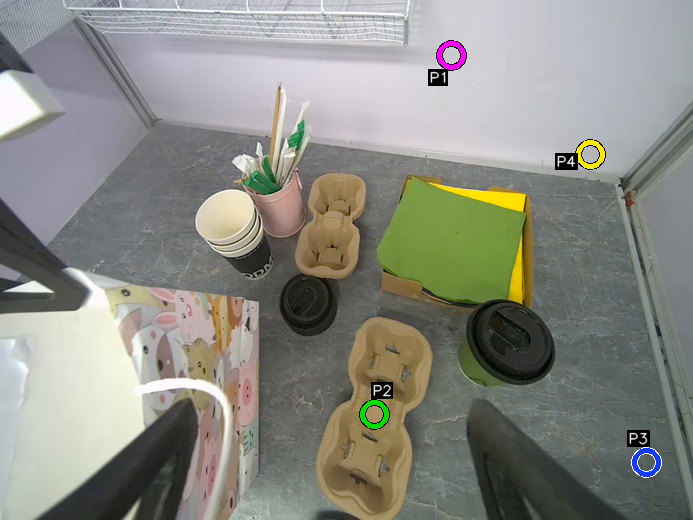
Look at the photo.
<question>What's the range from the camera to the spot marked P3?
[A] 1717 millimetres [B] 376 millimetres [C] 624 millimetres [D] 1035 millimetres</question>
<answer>[B]</answer>
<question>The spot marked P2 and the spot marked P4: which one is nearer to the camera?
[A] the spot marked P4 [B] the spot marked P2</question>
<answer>[B]</answer>
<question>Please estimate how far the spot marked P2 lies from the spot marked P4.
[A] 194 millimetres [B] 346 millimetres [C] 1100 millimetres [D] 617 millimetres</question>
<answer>[D]</answer>
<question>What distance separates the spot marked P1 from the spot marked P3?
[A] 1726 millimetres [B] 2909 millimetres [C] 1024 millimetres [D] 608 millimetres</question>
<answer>[D]</answer>
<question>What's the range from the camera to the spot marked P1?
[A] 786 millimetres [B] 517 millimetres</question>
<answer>[B]</answer>
